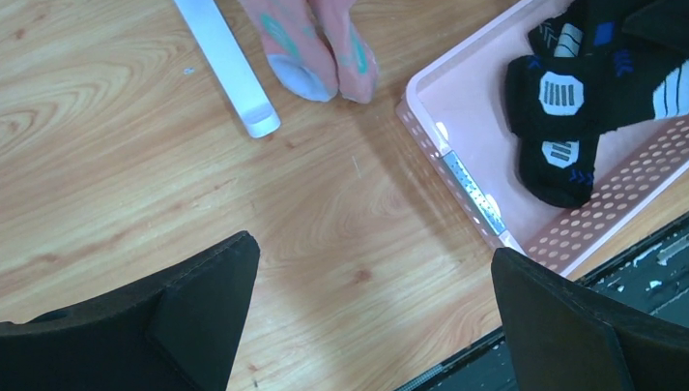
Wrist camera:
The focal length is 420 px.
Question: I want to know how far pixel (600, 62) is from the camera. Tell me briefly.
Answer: 39.7cm from the camera.

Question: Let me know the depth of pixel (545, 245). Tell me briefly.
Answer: It's roughly 39.0cm from the lens.

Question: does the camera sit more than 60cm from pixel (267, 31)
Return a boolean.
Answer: False

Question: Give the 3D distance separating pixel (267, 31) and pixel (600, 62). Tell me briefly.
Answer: That's roughly 32.3cm.

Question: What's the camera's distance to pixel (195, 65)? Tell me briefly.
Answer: The depth is 38.5cm.

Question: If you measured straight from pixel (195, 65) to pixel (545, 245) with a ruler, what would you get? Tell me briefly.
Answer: Looks like 36.7cm.

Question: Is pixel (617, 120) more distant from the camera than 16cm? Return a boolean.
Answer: True

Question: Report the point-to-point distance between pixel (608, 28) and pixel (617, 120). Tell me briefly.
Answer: Somewhere around 8.9cm.

